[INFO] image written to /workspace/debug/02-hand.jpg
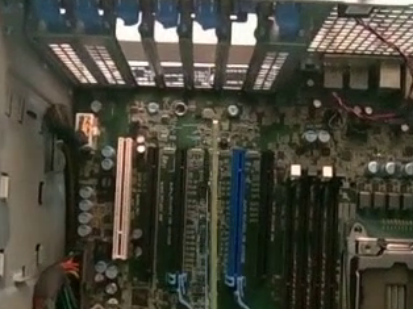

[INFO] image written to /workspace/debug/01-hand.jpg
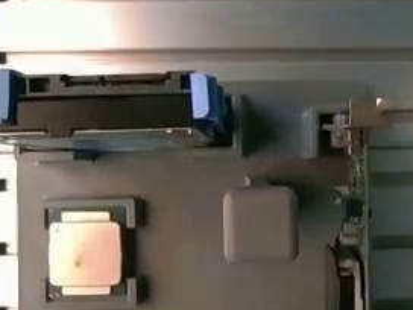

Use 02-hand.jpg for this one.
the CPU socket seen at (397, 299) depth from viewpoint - 36.5 centimeters.
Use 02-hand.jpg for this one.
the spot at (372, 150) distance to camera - 38.1 centimeters.
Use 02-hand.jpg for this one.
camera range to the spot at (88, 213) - 36.4 centimeters.
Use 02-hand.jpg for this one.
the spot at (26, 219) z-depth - 29.2 centimeters.
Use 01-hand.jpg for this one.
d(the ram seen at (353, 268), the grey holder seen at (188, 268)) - 11.5 centimeters.
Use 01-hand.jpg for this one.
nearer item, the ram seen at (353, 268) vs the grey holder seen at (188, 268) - The ram.
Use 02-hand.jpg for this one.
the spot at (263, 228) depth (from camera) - 36.6 centimeters.
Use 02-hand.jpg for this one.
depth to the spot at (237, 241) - 36.0 centimeters.
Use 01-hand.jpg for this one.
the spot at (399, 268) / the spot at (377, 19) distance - 16.0 centimeters.
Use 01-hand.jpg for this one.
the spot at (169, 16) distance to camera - 38.5 centimeters.
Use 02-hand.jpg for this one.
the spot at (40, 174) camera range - 31.3 centimeters.
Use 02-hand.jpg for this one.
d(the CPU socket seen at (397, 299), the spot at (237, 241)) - 12.2 centimeters.
